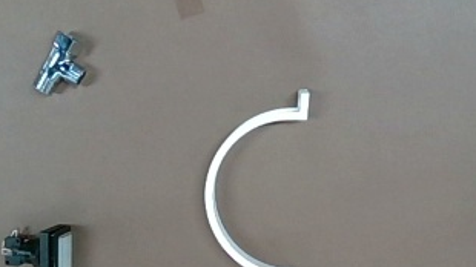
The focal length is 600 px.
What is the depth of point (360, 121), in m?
0.569
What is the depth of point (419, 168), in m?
0.575
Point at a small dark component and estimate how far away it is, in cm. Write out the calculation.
Position in the image: (45, 250)
Endpoints: (2, 253), (71, 253)
Size in the image = 71 - 2 = 69 px
True size ~ 6.7 cm
Distance = focal length * true size / size in the image = 600 * 6.7 / 69 = 58.3 cm
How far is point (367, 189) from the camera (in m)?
0.577
